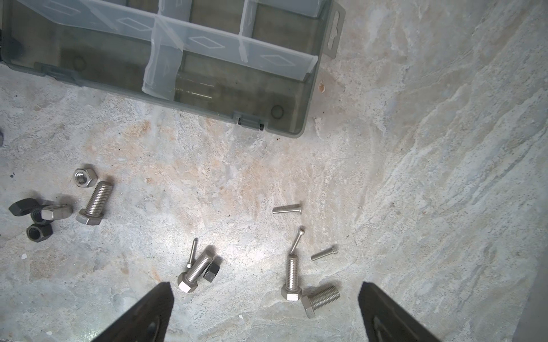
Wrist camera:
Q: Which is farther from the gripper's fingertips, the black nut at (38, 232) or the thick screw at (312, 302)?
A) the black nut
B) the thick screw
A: A)
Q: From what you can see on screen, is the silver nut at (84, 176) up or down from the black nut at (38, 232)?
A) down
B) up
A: B)
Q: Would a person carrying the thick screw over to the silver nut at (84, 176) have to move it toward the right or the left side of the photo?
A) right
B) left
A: B)
